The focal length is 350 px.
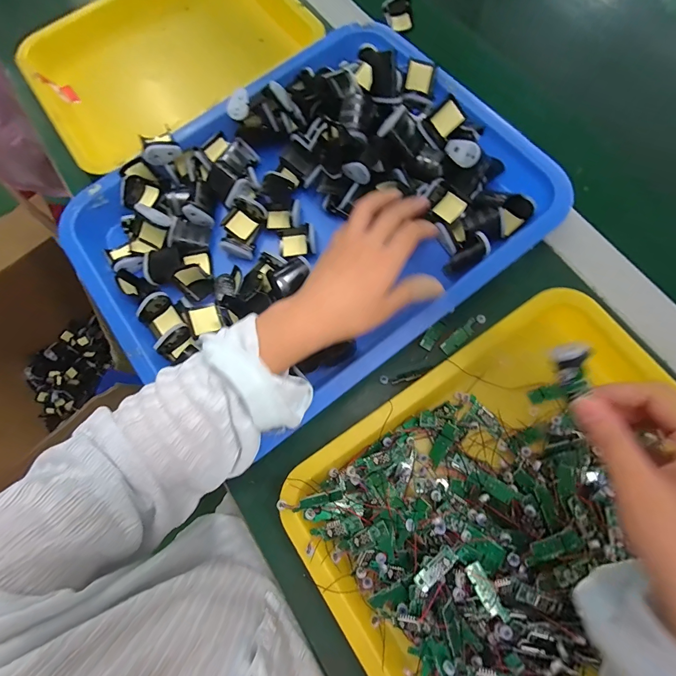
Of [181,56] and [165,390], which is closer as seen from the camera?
[165,390]

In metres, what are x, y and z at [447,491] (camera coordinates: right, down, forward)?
(0.092, 0.129, 0.296)

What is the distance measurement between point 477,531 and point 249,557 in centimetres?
22.5

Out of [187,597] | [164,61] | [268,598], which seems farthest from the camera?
[164,61]

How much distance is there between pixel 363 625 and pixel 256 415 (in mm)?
179

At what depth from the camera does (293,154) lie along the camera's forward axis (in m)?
0.391

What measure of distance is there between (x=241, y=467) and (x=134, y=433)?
83mm

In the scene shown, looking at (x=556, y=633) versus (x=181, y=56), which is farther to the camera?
(x=181, y=56)

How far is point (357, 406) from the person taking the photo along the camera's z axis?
349mm

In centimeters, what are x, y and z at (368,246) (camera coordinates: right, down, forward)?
(2.4, -7.0, 27.2)

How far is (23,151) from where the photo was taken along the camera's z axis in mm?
855

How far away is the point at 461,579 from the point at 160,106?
67.6 cm

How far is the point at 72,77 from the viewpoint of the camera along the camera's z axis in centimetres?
46.5

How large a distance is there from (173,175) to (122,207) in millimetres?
64

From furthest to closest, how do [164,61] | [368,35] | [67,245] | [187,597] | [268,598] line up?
[164,61] → [368,35] → [67,245] → [268,598] → [187,597]

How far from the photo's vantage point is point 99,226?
392 mm

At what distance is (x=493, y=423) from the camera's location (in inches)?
12.53

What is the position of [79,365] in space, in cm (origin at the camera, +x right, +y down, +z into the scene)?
(-74.0, 8.0, 101.2)

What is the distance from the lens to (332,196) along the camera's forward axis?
37.6 cm

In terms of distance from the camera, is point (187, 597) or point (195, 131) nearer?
point (187, 597)

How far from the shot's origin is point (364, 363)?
0.307 meters

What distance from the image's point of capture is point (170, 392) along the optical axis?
0.261 meters

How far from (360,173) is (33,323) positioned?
1042 millimetres
